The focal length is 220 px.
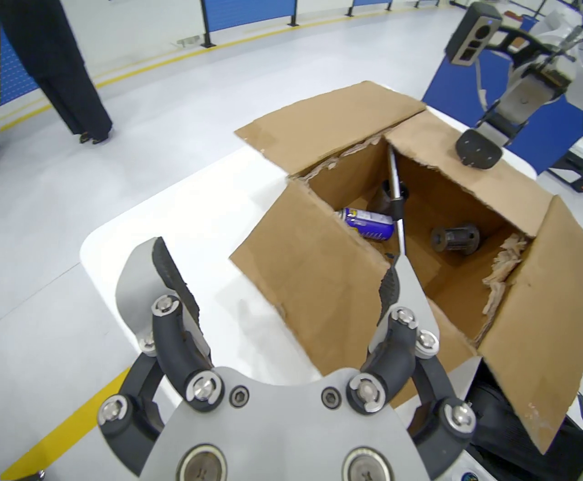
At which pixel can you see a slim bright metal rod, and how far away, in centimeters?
(396, 201), 34.5 centimeters

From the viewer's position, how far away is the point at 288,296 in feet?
0.818

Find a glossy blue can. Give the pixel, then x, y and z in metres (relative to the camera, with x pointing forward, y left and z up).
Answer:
[367,223], at (0.359, -0.139, 0.036)

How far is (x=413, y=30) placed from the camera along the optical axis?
133.43 inches

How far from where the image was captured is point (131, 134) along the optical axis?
1.536 metres

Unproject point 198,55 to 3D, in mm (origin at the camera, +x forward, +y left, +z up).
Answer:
(2290, 938, 2099)

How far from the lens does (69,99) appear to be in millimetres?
1117

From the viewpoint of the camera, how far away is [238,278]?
346mm

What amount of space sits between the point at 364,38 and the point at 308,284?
421.6 centimetres

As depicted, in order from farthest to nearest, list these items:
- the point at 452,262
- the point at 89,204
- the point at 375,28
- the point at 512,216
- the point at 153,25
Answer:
the point at 375,28, the point at 153,25, the point at 89,204, the point at 452,262, the point at 512,216

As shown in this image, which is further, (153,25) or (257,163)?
(153,25)

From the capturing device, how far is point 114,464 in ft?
2.300

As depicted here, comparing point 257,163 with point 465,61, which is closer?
point 465,61

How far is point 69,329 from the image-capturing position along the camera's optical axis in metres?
0.904

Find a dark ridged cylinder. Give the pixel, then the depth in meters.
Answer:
[456, 236], 0.363 meters

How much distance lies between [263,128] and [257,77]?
238.5cm

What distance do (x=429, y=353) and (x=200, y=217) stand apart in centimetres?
39.2

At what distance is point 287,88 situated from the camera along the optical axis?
6.652 feet

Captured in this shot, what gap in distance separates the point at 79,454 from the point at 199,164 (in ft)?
4.979

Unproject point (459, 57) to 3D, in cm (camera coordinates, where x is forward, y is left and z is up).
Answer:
(25.3, -22.8, 24.2)
